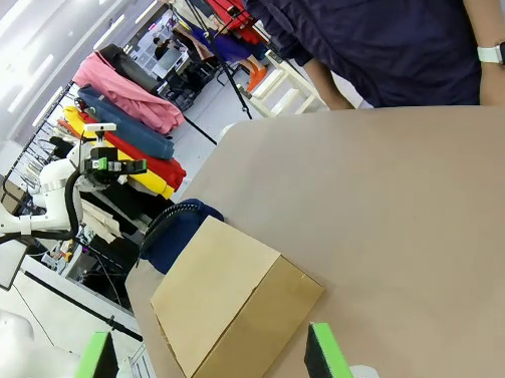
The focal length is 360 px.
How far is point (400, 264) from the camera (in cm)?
34.9
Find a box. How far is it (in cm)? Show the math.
Position in the image: (231, 302)
Endpoints: (183, 370), (270, 249)
Span in the image = √((270 − 183)² + (370 − 249)²) = 149 px
Real span ≈ 17.5 cm
Depth = focal length × real span / span in the image = 360 × 17.5 / 149 = 42.3 cm
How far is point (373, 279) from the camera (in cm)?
36.9
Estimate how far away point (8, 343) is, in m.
0.747
